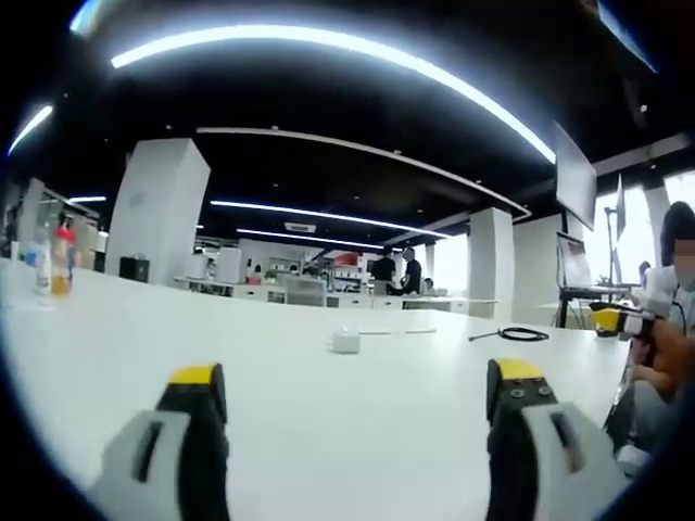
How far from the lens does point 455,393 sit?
233mm

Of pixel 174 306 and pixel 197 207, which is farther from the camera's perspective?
pixel 197 207

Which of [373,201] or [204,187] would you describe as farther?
[373,201]

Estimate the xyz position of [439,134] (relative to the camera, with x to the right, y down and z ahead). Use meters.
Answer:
(1.162, -1.687, 2.570)

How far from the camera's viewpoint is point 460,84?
139.4cm

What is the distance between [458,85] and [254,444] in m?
2.354

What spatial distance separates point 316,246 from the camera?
606.3 cm

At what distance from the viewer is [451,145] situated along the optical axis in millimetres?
2769

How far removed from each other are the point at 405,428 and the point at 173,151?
11.791ft

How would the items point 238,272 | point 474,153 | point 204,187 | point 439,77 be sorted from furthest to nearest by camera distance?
point 204,187
point 474,153
point 238,272
point 439,77

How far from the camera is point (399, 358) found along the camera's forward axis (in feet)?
1.288

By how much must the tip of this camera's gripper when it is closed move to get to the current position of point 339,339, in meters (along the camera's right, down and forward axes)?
(-0.022, 0.097, 0.284)

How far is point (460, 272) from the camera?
5.658 metres

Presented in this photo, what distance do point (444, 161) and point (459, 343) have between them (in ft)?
11.132

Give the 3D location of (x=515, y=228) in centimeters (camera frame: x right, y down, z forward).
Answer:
(419.0, -81.5, 476.6)

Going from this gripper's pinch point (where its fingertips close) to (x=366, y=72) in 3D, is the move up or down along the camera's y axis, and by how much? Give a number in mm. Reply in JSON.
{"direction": "up", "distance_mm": 1964}

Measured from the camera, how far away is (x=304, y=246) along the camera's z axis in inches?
234.93

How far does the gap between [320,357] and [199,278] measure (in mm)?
2581

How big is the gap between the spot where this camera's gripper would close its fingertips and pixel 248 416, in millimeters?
138

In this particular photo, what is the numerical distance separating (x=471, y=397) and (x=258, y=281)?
3.301 metres

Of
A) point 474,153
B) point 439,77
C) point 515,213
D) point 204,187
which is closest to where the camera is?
point 439,77

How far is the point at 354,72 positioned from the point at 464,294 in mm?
5418

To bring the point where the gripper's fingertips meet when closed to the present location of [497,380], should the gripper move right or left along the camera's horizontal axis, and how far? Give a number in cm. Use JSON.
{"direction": "right", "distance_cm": 6.7}

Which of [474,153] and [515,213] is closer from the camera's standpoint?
[474,153]

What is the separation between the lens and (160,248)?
6.710ft

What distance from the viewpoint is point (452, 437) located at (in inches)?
5.53

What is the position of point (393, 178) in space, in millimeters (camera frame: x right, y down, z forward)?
(730, -1446, 3837)
